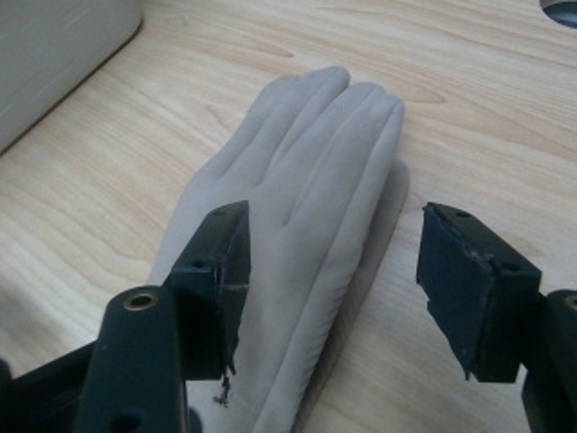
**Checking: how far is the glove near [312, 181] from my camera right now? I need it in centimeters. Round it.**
15 cm

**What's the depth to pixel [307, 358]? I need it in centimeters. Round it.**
12 cm

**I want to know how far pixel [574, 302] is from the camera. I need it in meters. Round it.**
0.07 m

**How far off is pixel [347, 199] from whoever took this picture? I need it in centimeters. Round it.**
14 cm

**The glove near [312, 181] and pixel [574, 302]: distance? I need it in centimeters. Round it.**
9 cm

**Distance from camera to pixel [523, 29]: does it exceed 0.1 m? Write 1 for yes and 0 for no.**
1

